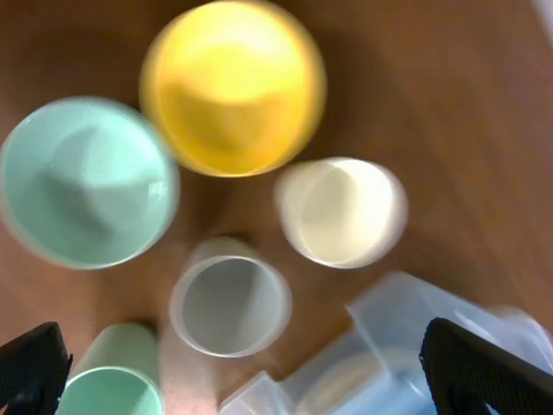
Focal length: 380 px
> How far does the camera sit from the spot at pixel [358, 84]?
32.7cm
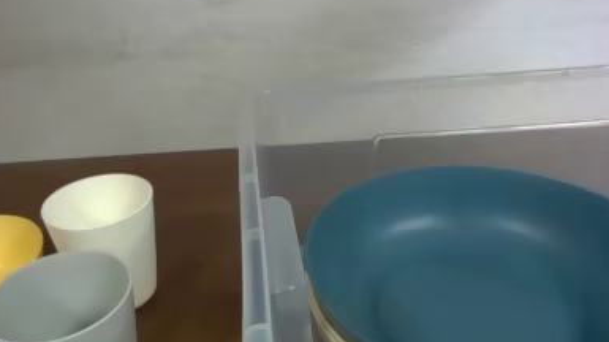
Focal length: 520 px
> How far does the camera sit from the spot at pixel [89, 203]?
35.9cm
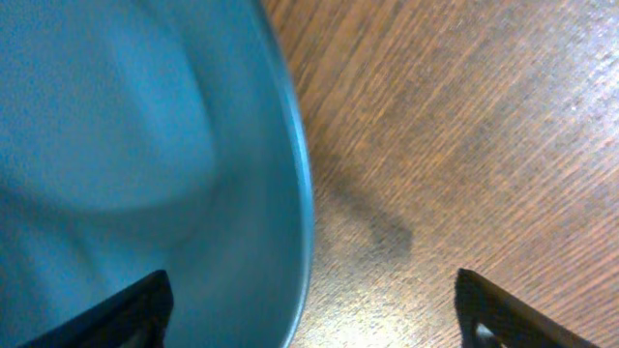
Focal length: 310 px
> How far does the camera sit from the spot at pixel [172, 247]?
12.6cm
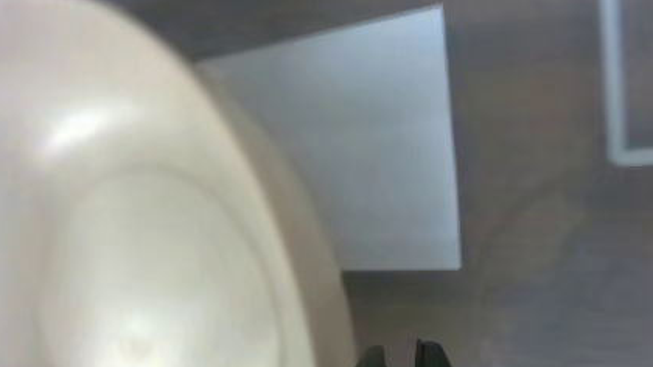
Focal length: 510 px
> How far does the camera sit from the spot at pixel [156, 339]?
18.1cm
